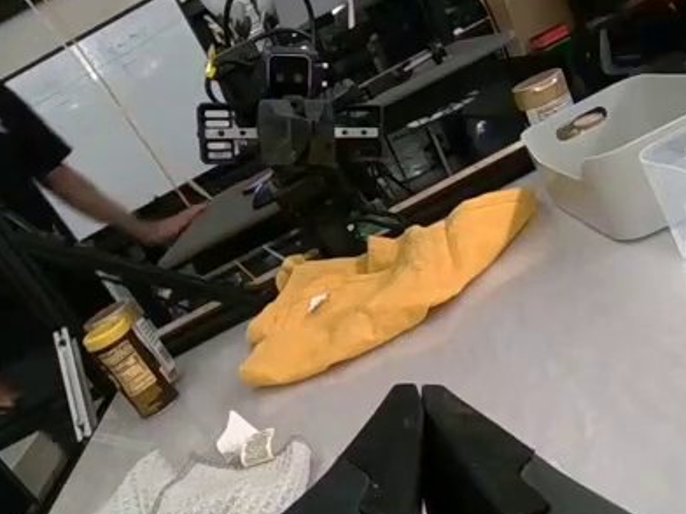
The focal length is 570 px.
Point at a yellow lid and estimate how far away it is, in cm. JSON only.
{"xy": [109, 333], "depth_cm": 61.6}
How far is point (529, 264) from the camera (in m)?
0.527
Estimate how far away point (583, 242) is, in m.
0.518
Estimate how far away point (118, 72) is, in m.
2.082
